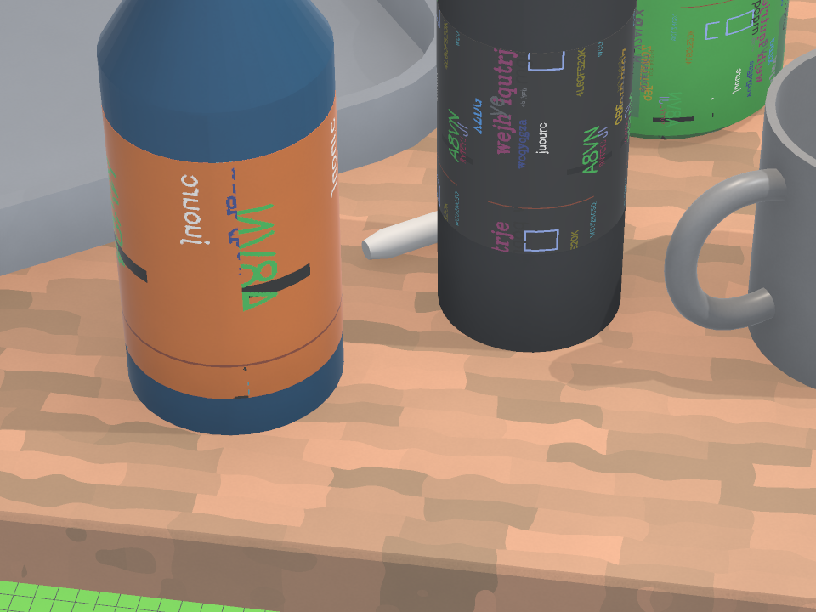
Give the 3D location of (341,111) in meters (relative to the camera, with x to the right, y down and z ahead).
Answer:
(-0.023, -0.066, 0.926)

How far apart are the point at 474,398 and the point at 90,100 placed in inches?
8.18

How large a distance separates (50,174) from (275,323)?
6.20 inches

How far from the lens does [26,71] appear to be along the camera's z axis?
38.81 inches

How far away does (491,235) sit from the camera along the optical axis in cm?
84.1

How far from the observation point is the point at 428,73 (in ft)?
3.092

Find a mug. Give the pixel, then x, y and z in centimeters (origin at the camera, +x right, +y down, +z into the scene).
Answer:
[776,234], at (11.3, -2.2, 83.3)

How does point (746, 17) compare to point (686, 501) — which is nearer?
point (686, 501)

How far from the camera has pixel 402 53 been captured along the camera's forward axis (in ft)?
3.257

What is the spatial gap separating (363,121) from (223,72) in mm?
177

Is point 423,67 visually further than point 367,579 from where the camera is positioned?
Yes

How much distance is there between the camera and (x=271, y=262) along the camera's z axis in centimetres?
79.9

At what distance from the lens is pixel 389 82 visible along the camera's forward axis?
0.937 meters

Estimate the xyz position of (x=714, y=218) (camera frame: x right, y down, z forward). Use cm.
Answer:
(9.2, -2.6, 81.4)

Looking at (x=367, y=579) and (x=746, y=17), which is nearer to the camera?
(x=367, y=579)

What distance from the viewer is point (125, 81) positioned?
76.9 cm

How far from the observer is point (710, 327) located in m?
0.844

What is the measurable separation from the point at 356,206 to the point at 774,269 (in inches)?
6.22
